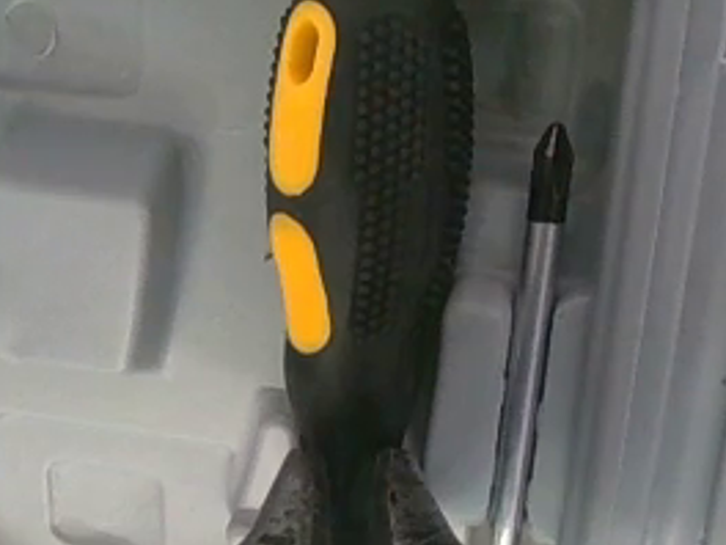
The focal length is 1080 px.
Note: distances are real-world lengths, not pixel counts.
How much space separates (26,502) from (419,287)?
6.8 cm

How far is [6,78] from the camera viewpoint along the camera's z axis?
13.3 centimetres

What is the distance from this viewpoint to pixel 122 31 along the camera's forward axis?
5.06 inches

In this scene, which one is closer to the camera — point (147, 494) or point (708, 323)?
point (708, 323)

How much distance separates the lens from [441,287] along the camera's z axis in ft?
0.422

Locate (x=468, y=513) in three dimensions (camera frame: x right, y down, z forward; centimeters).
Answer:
(1.3, 3.0, 13.4)

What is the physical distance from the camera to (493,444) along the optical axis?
0.434 ft

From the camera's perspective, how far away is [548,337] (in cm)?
12.8

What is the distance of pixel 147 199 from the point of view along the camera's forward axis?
0.129 meters

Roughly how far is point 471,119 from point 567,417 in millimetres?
37

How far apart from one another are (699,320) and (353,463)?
0.045 metres

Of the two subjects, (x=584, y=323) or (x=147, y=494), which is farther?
(x=147, y=494)

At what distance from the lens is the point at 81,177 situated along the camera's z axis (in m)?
0.129

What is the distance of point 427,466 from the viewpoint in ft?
0.444

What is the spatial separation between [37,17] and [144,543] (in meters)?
0.072

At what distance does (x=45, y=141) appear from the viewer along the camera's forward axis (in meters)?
0.130

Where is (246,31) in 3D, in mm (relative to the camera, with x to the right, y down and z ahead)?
(-14, -28, 127)

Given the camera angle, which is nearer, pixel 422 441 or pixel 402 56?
pixel 402 56

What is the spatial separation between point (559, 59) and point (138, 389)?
68 millimetres

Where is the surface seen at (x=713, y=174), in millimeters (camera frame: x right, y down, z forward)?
(37, -10, 115)
